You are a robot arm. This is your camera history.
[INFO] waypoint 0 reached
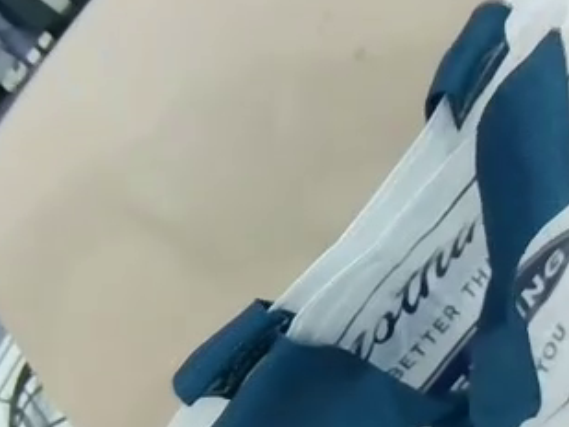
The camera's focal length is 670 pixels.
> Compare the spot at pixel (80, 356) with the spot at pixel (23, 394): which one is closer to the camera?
spot at pixel (80, 356)
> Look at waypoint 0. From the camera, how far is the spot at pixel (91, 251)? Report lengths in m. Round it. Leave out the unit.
0.62
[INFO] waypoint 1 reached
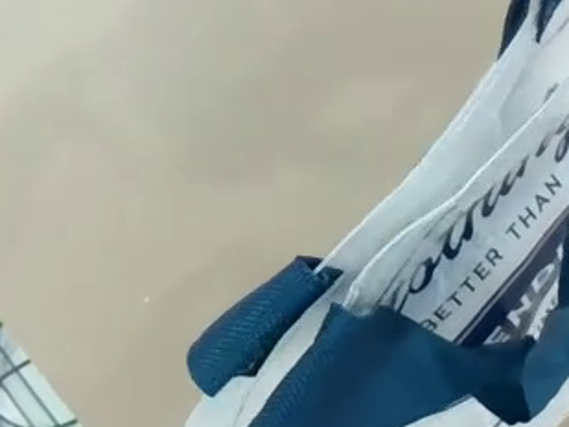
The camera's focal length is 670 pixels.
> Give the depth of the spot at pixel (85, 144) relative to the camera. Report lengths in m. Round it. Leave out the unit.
0.54
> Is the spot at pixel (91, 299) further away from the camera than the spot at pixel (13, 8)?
No
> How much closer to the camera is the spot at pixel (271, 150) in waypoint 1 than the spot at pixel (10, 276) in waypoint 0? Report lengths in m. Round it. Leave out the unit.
0.19
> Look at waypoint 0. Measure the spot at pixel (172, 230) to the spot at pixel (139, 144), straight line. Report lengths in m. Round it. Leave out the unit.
0.11
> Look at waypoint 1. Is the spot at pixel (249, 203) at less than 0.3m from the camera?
No
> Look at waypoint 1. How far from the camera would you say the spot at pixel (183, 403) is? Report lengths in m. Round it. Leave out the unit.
0.45
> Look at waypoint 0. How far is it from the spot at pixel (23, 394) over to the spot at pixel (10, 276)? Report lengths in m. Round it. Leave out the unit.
0.16
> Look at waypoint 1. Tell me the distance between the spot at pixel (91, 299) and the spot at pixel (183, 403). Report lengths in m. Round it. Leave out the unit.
0.12
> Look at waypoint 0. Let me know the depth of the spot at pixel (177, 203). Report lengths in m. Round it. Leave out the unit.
0.58
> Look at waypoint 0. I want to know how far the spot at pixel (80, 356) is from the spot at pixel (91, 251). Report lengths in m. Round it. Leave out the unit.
0.10
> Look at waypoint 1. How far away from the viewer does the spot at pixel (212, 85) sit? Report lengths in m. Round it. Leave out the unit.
0.51
